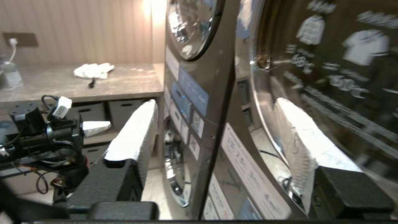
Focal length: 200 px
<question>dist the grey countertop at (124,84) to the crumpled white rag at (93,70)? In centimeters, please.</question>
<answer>29.8 cm</answer>
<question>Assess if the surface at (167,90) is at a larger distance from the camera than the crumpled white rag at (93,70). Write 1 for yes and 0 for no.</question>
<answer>0</answer>
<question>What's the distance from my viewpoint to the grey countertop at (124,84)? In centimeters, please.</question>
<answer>141.8 cm</answer>
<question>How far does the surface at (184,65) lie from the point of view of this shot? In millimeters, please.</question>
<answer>856 mm</answer>
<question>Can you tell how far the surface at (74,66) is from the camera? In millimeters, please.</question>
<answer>1607 mm</answer>
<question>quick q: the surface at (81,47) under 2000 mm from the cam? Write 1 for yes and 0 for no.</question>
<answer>1</answer>
